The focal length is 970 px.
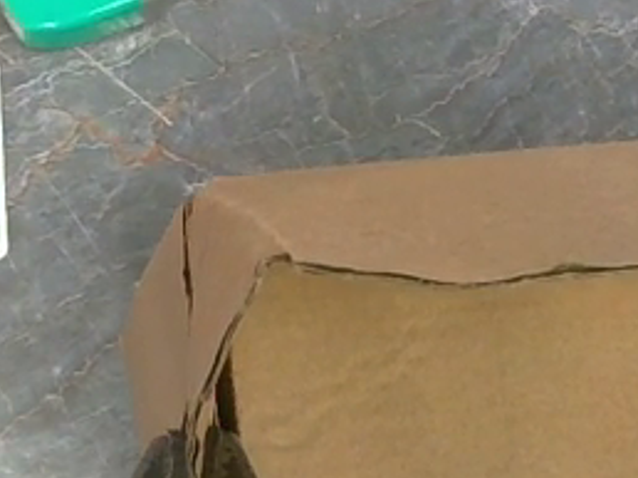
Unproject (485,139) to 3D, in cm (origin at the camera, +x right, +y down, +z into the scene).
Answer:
(5.9, -3.5, 36.4)

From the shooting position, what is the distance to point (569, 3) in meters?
0.383

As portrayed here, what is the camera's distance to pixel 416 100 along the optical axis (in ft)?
1.184

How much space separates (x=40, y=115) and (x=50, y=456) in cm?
11.5

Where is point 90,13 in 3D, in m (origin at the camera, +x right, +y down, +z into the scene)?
(-0.074, -0.073, 0.316)

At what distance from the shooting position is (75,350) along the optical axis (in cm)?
31.5

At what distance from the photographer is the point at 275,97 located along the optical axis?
1.141 ft

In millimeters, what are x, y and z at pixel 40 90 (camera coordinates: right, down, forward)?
(-95, -50, 327)

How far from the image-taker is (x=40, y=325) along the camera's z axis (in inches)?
12.34

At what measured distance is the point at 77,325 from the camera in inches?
12.46

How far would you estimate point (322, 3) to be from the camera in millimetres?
358

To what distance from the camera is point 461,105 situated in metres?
0.365

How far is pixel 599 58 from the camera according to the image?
38.2 cm

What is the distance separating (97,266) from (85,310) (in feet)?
0.051
